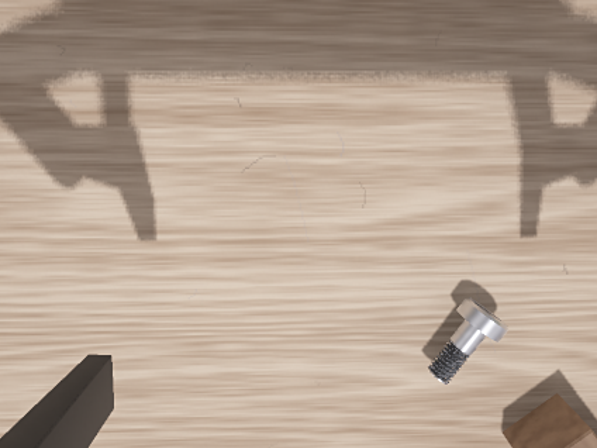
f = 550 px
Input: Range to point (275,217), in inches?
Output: 6.5 inches
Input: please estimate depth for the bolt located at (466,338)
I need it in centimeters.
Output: 16.4 centimeters
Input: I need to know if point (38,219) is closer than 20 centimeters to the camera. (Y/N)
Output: Y
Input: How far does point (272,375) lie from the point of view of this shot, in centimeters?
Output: 17.7 centimeters
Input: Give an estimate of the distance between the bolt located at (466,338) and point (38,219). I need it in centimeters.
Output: 13.2 centimeters
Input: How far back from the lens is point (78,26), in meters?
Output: 0.153 meters
